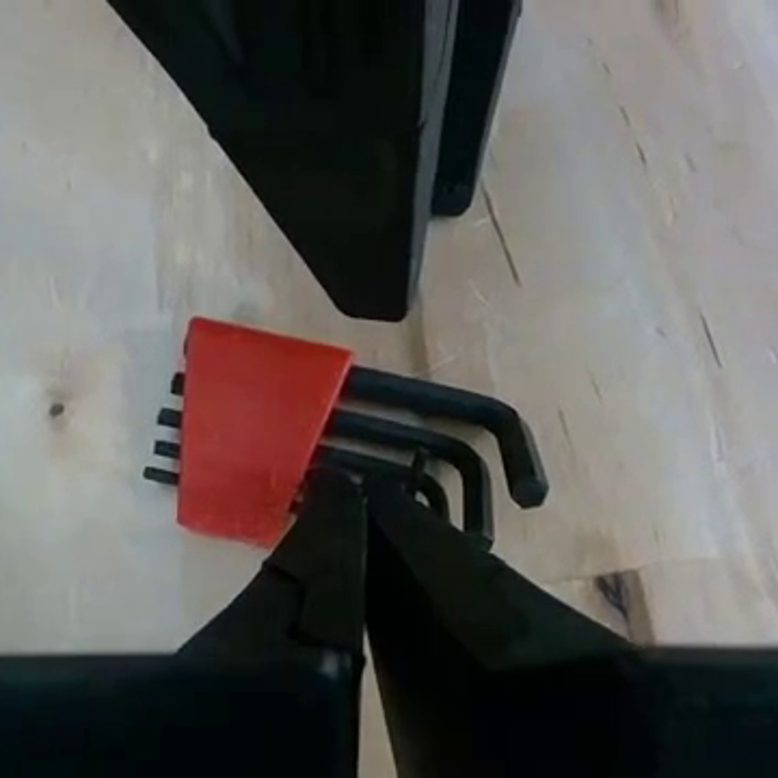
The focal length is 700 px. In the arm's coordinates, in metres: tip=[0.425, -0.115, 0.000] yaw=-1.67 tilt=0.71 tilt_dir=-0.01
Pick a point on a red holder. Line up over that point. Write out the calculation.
Red holder: at (258, 428)
Going straight down, the gripper lands at: (364, 519)
Gap right in the image ≈ -0.018 m
Gap up in the image ≈ 0.015 m
Image right, in the arm's axes = (cos(yaw), sin(yaw)) = (cos(-1.67), sin(-1.67)) = (-0.099, -0.995)
Image up, in the arm's axes = (-sin(yaw), cos(yaw)) = (0.995, -0.099)
Move = gap right × image right + gap up × image up = -0.018 × (-0.099, -0.995) + 0.015 × (0.995, -0.099) = (0.017, 0.016) m
Goal = tip + move = (0.425, -0.115) + (0.017, 0.016) = (0.442, -0.099) m
Length of the move = √(0.017² + 0.016²) = 0.023 m
Lined up to begin with (within 0.02 m)? 0.023 ≥ 0.02, so no
